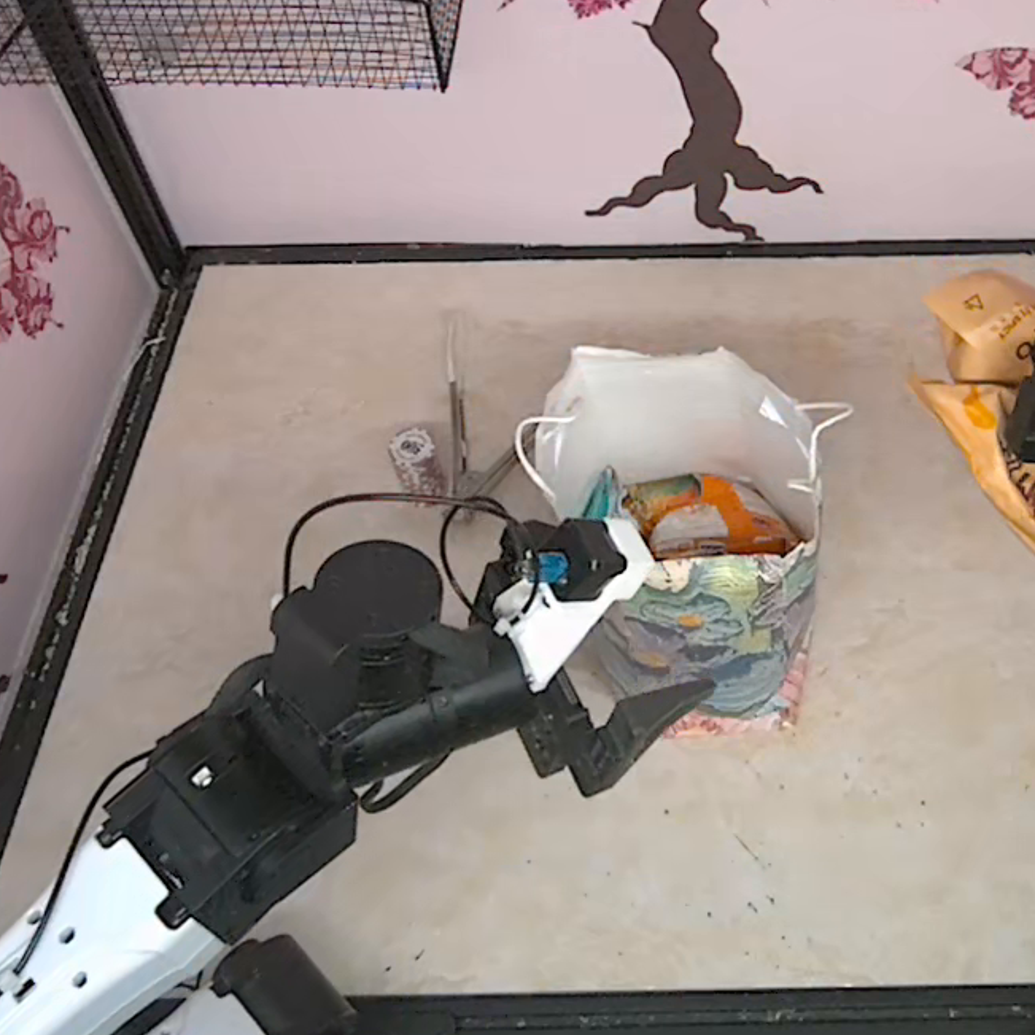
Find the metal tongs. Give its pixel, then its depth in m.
(455, 399), 1.095 m
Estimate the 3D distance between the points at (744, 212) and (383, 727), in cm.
80.6
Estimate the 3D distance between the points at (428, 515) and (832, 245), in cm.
51.8
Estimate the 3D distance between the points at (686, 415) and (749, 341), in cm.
27.9
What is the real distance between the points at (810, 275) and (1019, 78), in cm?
28.7
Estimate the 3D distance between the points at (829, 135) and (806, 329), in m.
0.202
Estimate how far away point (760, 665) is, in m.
0.810
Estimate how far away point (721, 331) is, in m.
1.172
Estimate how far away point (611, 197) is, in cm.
123.5
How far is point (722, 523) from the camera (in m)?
0.899
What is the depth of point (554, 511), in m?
0.754
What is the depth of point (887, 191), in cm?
124.4
